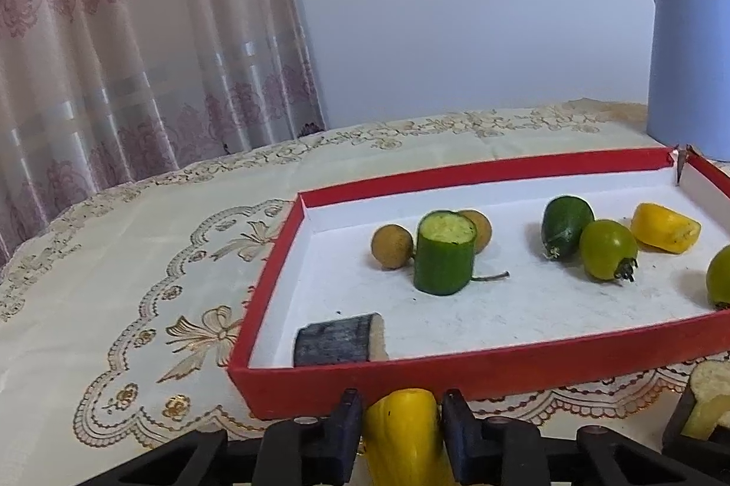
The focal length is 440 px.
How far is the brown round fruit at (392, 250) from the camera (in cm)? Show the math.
Real span ≈ 2.7 cm
Opposite edges: (392, 224), (392, 269)
Apparent span = 269 − 224 = 45 px
Depth = focal length × real span / apparent span = 440 × 2.7 / 45 = 26.4 cm
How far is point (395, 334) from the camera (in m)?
0.225
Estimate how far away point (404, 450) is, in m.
0.124
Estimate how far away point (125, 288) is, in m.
0.317
